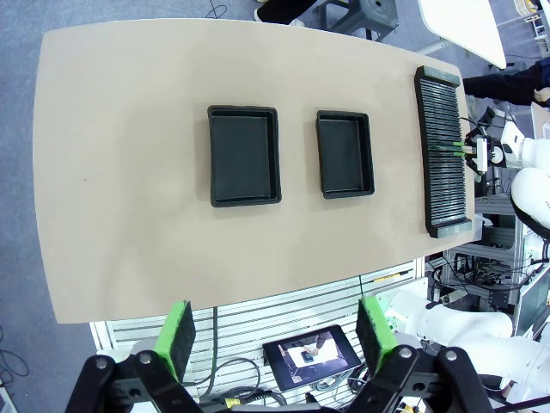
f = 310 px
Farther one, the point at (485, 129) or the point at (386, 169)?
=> point at (485, 129)
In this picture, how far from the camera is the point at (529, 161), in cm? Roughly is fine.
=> 53
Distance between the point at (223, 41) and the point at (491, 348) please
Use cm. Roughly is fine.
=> 90
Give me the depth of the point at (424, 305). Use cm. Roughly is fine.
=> 84
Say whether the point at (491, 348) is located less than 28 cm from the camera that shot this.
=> No
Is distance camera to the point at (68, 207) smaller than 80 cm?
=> Yes
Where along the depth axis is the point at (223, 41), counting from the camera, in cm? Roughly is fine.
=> 57
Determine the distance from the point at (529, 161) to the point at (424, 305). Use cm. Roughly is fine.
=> 53
